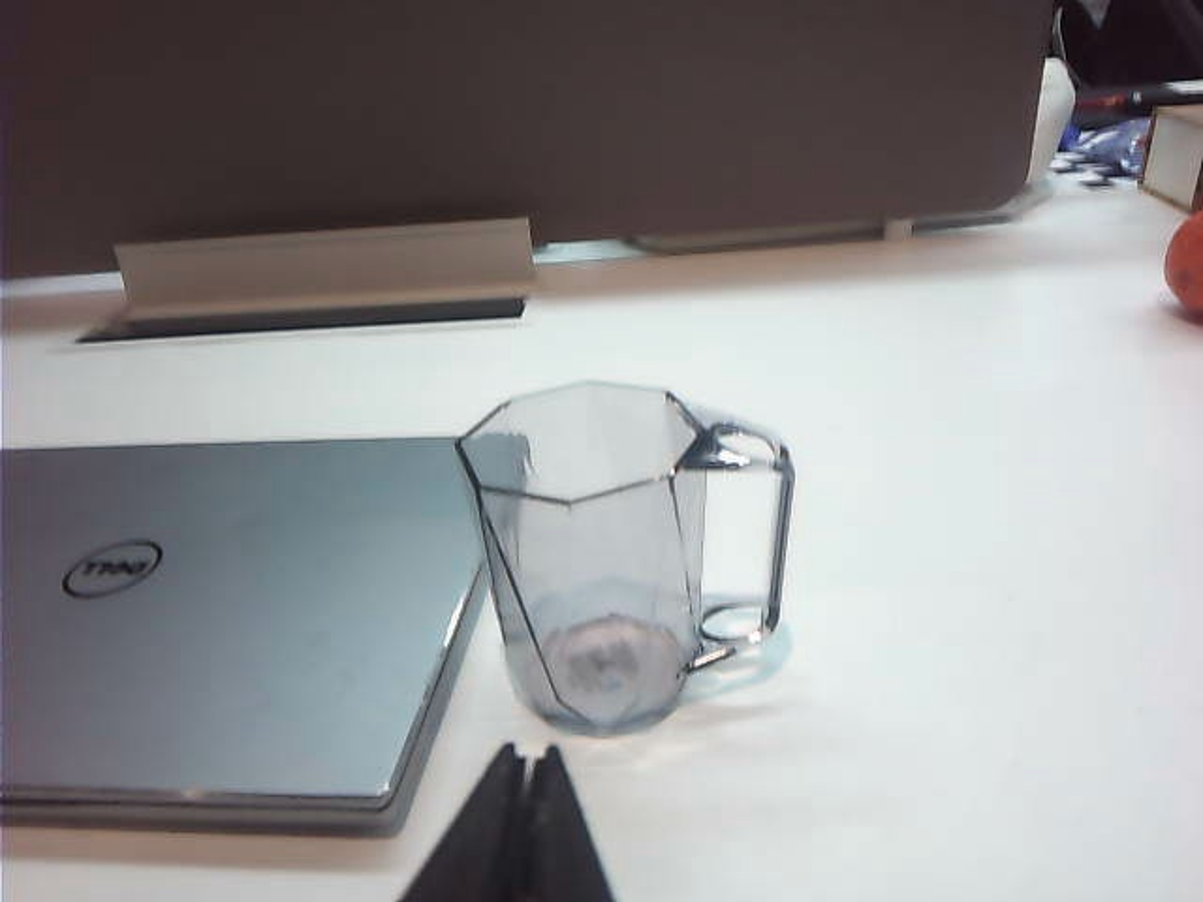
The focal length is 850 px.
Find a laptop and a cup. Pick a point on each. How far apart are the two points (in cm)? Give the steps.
Laptop: at (228, 613), depth ≈ 34.4 cm
Cup: at (593, 557), depth ≈ 26.1 cm
Offset across the image ≈ 15.2 cm
Depth offset = 34.4 - 26.1 = 8.3 cm
Distance = √(offset across the image² + depth offset²) = √(15.2² + 8.3²) = 17.3 cm
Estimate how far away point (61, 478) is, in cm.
45.4
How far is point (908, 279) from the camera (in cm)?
67.2
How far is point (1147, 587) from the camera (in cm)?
34.1
